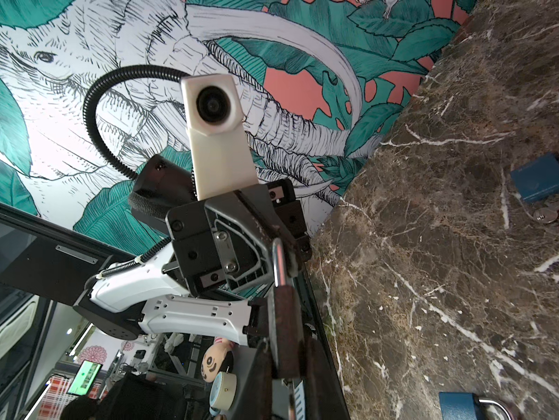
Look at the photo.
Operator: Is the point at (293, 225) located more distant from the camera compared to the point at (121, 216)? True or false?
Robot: False.
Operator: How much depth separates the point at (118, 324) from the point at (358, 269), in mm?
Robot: 82 mm.
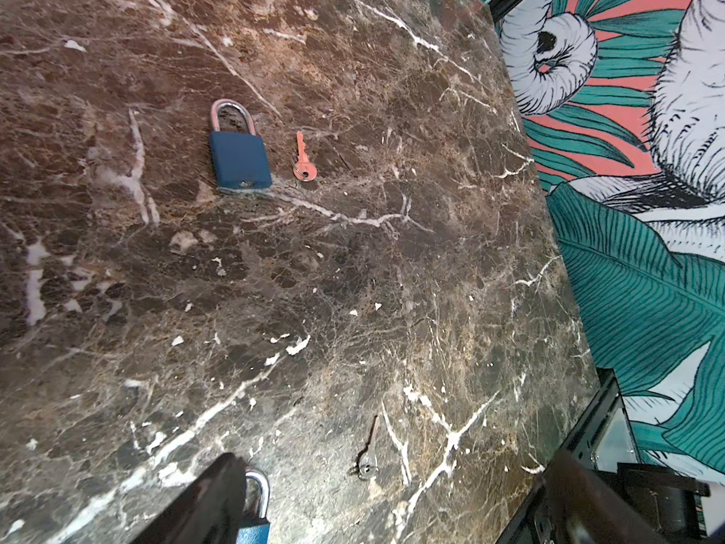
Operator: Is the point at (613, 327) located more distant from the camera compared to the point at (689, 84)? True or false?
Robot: True.
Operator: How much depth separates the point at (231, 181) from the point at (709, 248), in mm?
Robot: 253 mm.
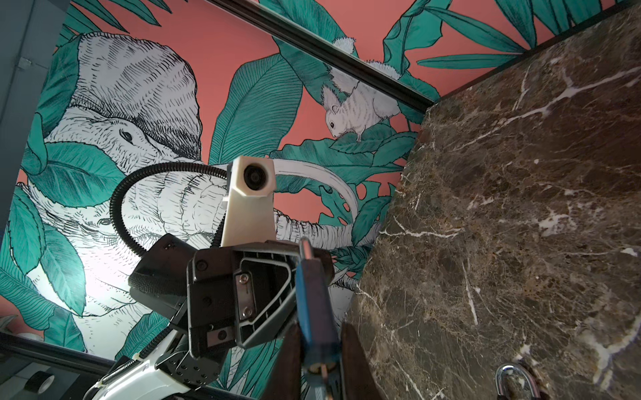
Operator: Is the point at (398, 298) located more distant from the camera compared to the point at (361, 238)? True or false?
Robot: False.
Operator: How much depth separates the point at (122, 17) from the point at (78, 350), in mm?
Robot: 95 mm.
